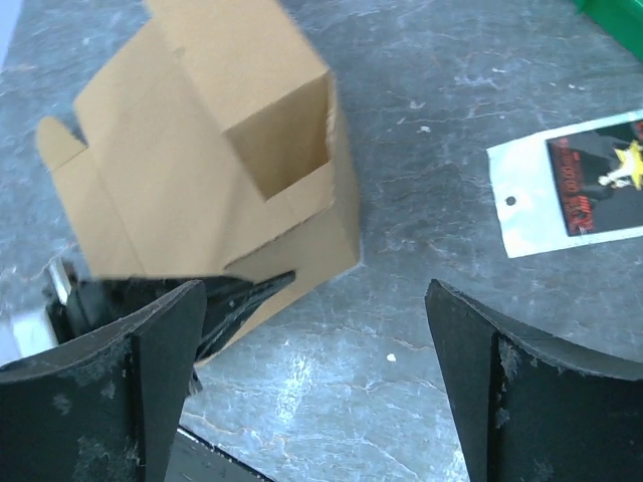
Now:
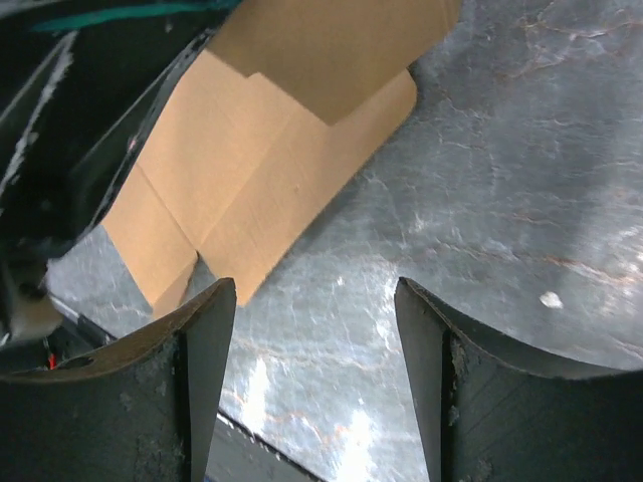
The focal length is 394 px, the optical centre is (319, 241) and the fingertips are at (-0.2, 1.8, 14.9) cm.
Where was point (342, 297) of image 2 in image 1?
[286, 352]
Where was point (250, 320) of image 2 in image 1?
[224, 366]
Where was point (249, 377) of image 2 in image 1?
[217, 404]
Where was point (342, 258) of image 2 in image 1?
[289, 330]
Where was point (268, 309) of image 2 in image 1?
[238, 359]
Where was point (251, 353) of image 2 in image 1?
[221, 388]
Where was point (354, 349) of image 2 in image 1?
[291, 384]
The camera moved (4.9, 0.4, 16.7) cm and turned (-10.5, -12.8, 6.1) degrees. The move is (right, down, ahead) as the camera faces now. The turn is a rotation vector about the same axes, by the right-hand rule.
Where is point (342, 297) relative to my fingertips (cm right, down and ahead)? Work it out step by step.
In image 1: (286, 352)
Lens distortion: small
Without the rotation = (286, 352) rotated by (10.5, 12.8, -6.1) degrees = (382, 276)
Parallax in x = 382 − 342 = 40 px
Pixels from centre = 382 − 319 = 63 px
Depth = (focal length × move right − pixels from centre × move ahead) / parallax = (394 × 4.9 − 63 × 16.7) / 40 = (1930.6 − 1052.1) / 40 = 878.5 / 40 = 22.0 cm
Right of the camera = (x − centre x) × depth / focal length = (342 − 319) × 22.0 / 394 = 1.3 cm
Down from the camera = (y − centre y) × depth / focal length = (297 − 241) × 22.0 / 394 = 3.1 cm
Offset = (right, down, depth) − fingertips = (1.3, 3.1, 22.0) − (-0.2, 1.8, 14.9) = (1.5, 1.3, 7.1) cm
Would closing now pinch that exact spot? no
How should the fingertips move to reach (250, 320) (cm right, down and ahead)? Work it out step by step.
In image 1: (224, 366)
Lens distortion: small
Without the rotation = (224, 366) rotated by (10.5, 12.8, -6.1) degrees = (325, 292)
Parallax in x = 325 − 250 = 75 px
Pixels from centre = 325 − 319 = 6 px
Depth = (focal length × move right − pixels from centre × move ahead) / parallax = (394 × 4.9 − 6 × 16.7) / 75 = (1930.6 − 100.2) / 75 = 1830.4 / 75 = 24.4 cm
Right of the camera = (x − centre x) × depth / focal length = (250 − 319) × 24.4 / 394 = -4.3 cm
Down from the camera = (y − centre y) × depth / focal length = (320 − 241) × 24.4 / 394 = 4.9 cm
Offset = (right, down, depth) − fingertips = (-4.3, 4.9, 24.4) − (-0.2, 1.8, 14.9) = (-4.1, 3.1, 9.5) cm
Would closing now pinch that exact spot? no
